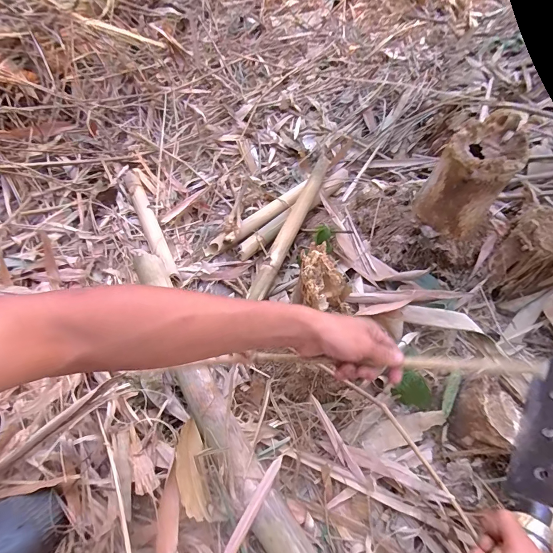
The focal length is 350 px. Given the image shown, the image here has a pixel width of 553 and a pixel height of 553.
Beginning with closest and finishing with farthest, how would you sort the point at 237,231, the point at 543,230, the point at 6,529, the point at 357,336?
the point at 357,336
the point at 6,529
the point at 543,230
the point at 237,231

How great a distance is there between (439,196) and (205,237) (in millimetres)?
540

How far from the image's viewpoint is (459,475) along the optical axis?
0.51m

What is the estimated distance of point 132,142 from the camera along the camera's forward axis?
41.30 inches

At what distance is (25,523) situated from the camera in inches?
18.73

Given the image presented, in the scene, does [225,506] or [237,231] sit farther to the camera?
[237,231]

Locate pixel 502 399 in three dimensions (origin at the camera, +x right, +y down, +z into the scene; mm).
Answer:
(302, 164, 462)

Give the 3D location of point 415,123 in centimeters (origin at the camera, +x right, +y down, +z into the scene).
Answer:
(45.4, -49.8, 112.7)

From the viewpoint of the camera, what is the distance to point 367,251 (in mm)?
755

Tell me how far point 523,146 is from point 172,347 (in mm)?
618

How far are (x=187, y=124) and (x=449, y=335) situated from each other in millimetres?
988

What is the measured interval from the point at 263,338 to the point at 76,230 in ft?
2.19

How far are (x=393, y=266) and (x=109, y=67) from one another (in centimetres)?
111.5

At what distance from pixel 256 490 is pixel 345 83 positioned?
55.29 inches

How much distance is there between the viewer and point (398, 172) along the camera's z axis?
3.272 ft

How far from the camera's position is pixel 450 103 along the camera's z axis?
1081mm

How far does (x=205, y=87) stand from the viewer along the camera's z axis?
1.25m

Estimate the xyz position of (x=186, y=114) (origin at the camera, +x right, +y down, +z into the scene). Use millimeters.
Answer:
(-299, -537, 1144)

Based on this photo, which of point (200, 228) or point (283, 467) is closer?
point (283, 467)

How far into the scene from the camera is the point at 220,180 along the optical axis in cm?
98.6

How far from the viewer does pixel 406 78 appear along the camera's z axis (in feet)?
4.19

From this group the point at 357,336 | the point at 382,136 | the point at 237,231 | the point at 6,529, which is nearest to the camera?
the point at 357,336

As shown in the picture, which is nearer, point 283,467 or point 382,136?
point 283,467
